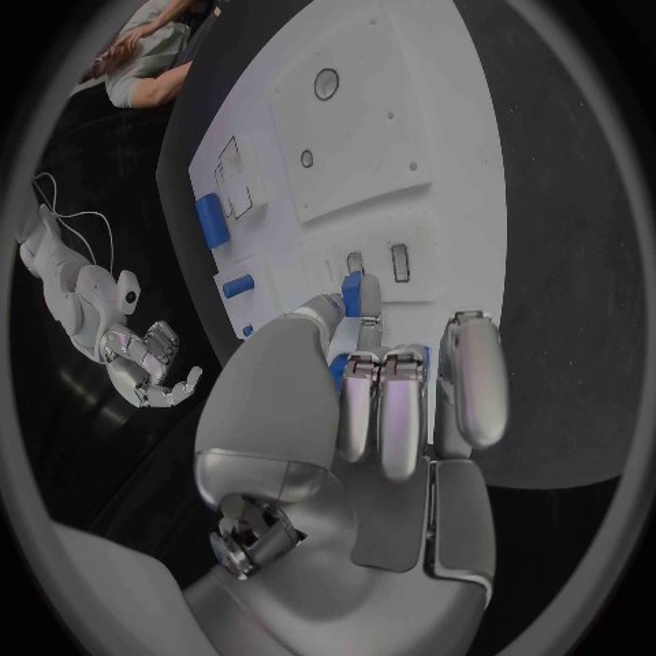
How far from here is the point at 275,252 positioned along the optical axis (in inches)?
7.96

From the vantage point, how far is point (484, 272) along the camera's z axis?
102 millimetres

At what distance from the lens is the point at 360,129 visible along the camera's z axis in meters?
0.10

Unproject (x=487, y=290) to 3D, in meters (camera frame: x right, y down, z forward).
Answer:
(0.112, -0.022, 0.105)

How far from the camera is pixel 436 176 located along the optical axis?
94mm

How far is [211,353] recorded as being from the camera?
3.118 ft

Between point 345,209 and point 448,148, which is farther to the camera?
point 345,209

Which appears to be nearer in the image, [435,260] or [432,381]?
[435,260]

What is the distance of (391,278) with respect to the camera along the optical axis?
13.7cm

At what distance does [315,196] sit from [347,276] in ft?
0.20

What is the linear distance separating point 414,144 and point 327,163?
6.4 cm

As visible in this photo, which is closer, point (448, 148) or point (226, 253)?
point (448, 148)

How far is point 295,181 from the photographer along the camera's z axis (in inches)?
5.52

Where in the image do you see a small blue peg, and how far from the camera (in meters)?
(353, 293), 0.140 meters

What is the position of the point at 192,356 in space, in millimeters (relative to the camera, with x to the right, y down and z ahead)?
(-769, 118, 865)

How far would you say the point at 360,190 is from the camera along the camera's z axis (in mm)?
119

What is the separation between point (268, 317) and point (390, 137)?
0.21 metres

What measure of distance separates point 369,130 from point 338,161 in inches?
1.17
